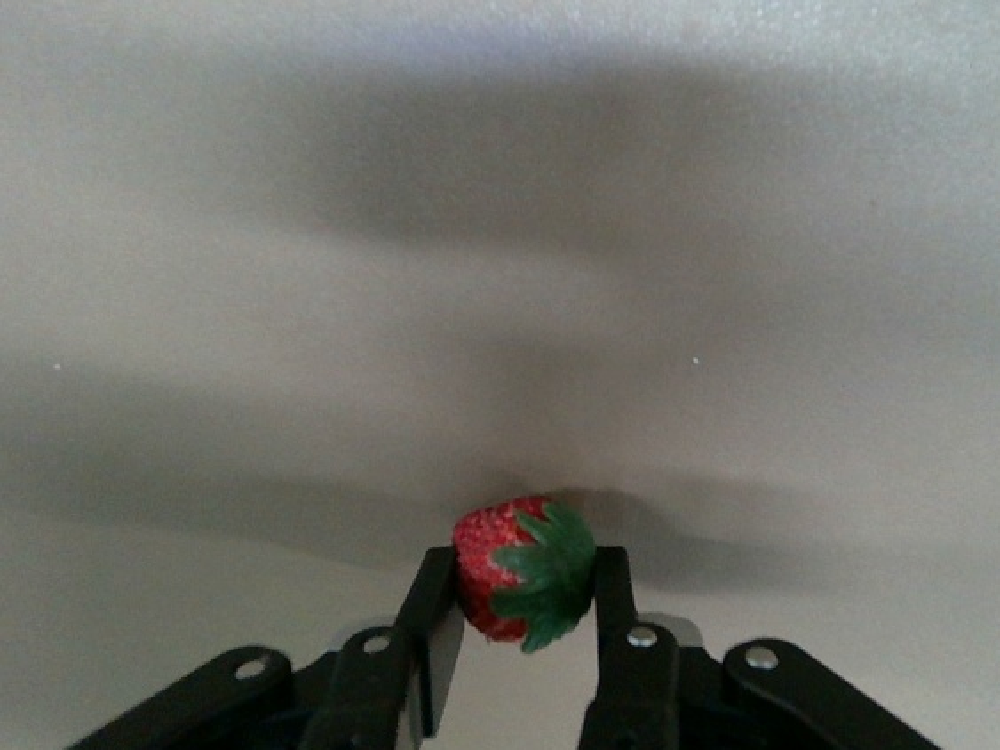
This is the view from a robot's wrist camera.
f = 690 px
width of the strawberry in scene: 27 millimetres
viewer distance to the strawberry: 139 millimetres
